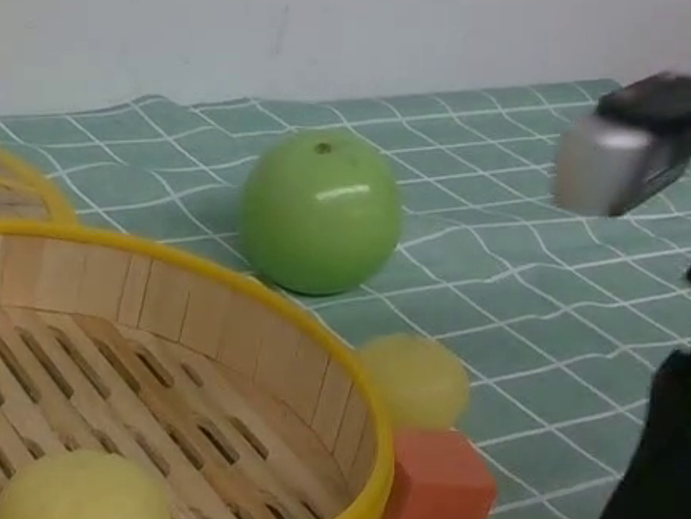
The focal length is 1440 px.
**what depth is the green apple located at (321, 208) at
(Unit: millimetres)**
about 673 millimetres

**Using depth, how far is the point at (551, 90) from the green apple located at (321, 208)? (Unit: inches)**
about 19.5 inches

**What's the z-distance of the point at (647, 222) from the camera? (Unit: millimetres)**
about 928 millimetres

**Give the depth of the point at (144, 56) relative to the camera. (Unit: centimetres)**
about 86.4 centimetres

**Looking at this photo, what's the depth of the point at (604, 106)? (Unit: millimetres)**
about 424 millimetres

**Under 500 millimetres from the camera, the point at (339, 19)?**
no

